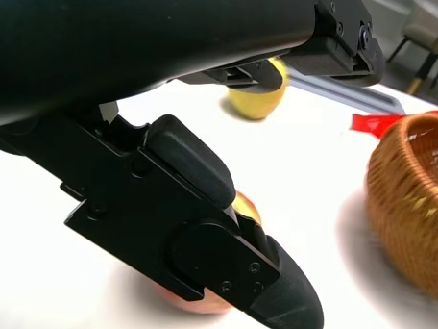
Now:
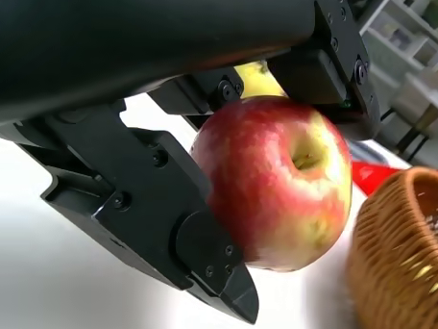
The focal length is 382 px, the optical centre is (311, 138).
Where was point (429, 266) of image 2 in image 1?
[423, 198]
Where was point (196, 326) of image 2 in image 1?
hidden
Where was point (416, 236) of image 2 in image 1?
[411, 175]
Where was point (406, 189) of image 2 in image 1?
[401, 137]
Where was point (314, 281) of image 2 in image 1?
[344, 223]
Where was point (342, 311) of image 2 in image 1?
[371, 242]
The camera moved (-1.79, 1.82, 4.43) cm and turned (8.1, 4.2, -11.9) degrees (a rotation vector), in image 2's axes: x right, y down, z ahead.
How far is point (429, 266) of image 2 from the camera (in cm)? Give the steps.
Match in image 1: (423, 198)
Lens distortion: small
With the camera's turn undone = (423, 198) rotated by (-8.1, -4.2, 11.9) degrees = (376, 273)
Shift in x = 376 - 429 = -53 px
Pixels from centre = 376 - 311 = 65 px
Depth = (focal length * move right - pixels from centre * move ahead) / shift = (382 * (-1.79) - 65 * 4.43) / (-53) = (-683.78 - 287.95) / (-53) = -971.73 / (-53) = 18.3 cm
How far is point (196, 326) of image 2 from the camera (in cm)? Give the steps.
Match in image 1: hidden, so can't triangulate
Depth by eye: about 19.0 cm
